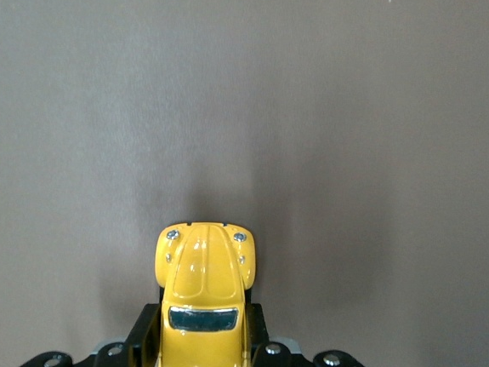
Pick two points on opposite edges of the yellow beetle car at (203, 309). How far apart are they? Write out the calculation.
True span: about 3.5 cm
Endpoints: (162, 309), (244, 309)
Span in the image = 244 - 162 = 82 px
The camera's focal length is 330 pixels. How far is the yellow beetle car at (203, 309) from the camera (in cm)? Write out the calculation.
Depth = focal length * true span / span in the image = 330 * 3.5 / 82 = 14.1 cm
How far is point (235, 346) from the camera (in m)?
0.137
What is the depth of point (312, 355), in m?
0.175
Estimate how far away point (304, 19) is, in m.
0.158
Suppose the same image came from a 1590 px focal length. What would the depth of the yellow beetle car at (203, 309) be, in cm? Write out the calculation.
Depth = focal length * true span / span in the image = 1590 * 3.5 / 82 = 67.9 cm
